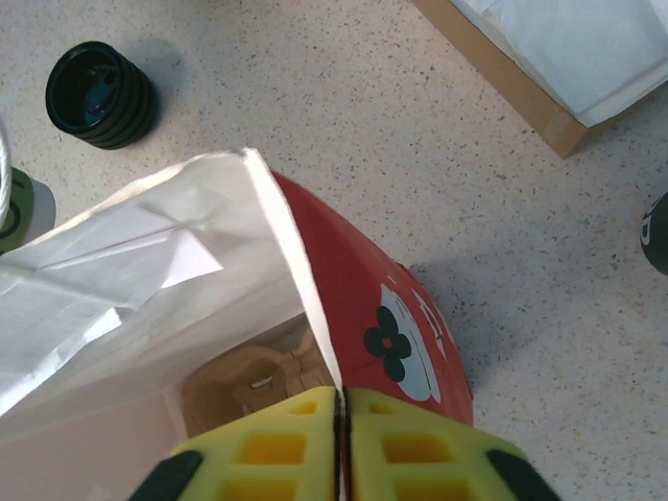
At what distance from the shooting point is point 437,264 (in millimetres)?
323

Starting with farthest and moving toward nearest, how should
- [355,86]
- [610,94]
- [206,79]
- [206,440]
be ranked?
[206,79] > [355,86] > [610,94] > [206,440]

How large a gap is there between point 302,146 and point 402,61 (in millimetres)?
112

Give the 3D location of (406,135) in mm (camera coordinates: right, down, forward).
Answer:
(59, -100, 340)

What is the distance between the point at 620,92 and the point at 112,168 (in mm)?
448

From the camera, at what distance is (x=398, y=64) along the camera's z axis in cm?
34.7

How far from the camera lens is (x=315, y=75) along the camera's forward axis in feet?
1.210

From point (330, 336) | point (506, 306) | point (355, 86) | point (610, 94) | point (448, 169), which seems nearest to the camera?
point (330, 336)

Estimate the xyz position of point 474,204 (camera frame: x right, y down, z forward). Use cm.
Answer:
(10.9, -4.0, 31.9)

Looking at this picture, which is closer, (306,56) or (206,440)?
(206,440)

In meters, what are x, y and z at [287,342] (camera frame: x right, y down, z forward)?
(-0.036, 0.066, 0.308)

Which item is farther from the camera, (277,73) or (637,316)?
(277,73)

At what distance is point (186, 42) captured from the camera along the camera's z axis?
414mm

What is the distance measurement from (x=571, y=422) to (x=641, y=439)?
0.139ft

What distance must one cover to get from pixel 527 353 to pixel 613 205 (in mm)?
124

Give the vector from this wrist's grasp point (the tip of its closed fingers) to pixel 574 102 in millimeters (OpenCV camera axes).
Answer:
(151, -132, 166)

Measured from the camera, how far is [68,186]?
0.441 metres

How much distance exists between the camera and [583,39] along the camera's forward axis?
0.863 ft

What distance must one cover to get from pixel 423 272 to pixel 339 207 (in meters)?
0.090

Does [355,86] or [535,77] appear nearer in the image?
[535,77]

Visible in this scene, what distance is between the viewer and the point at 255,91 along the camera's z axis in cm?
38.5

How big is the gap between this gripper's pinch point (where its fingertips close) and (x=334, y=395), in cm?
1.1

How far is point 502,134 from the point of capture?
31.8 centimetres

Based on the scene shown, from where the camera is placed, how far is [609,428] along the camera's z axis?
28.0cm

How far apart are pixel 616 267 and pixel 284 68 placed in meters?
0.321

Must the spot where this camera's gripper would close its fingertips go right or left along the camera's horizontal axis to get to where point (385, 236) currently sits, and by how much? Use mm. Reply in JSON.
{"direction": "right", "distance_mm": 40}

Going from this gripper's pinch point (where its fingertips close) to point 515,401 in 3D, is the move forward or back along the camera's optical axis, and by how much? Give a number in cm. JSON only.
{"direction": "forward", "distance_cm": 20.5}
